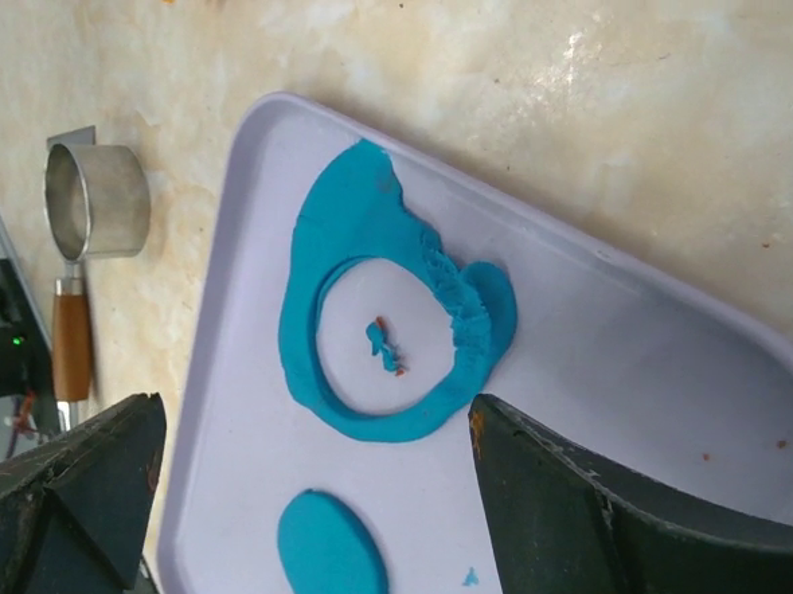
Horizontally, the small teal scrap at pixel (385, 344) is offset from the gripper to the right.
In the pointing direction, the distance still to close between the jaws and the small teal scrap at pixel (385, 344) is 46 millimeters.
